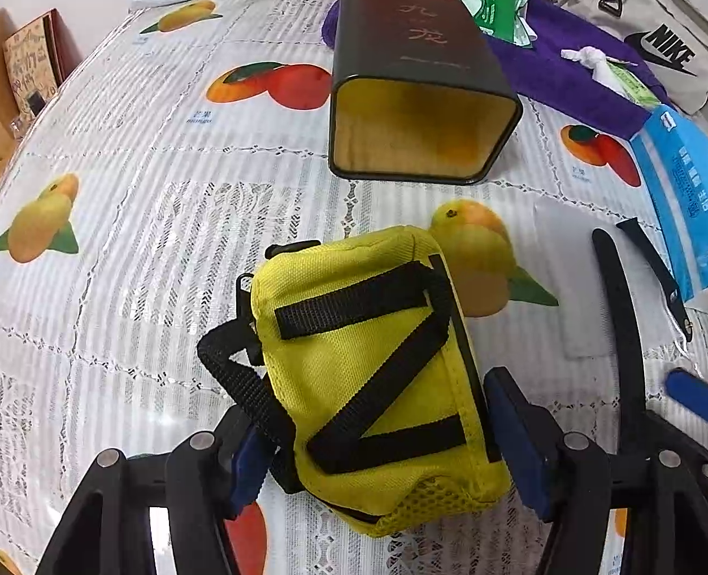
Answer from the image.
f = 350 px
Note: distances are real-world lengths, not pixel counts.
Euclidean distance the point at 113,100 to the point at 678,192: 16.5 inches.
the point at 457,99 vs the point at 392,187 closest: The point at 457,99.
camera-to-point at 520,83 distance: 8.0 inches.
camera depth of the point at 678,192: 6.2 inches.
